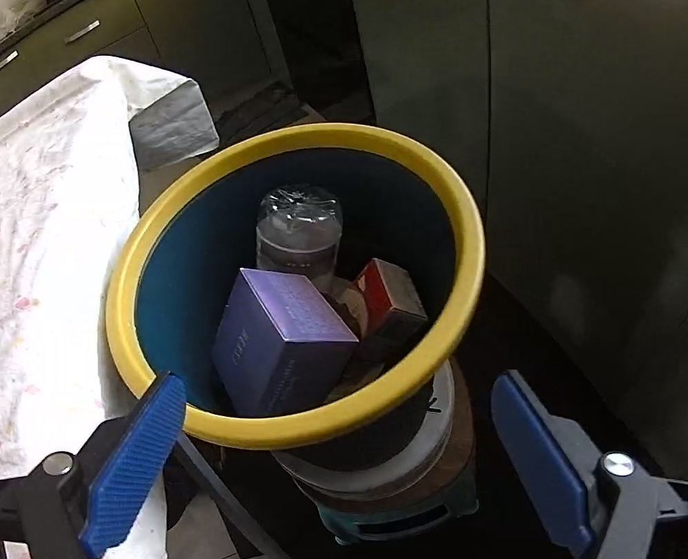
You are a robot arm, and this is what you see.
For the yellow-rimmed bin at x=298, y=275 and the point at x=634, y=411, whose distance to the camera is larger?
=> The point at x=634, y=411, by depth.
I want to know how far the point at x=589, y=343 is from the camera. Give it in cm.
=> 64.0 centimeters, roughly.
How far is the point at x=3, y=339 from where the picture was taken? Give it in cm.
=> Its depth is about 17.8 centimeters.
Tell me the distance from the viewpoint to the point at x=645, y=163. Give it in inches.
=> The point at x=645, y=163 sits about 14.4 inches away.
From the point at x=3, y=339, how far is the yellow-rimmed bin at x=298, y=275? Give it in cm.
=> roughly 20.3 centimeters
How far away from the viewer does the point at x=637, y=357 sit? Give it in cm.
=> 52.3 centimeters from the camera.
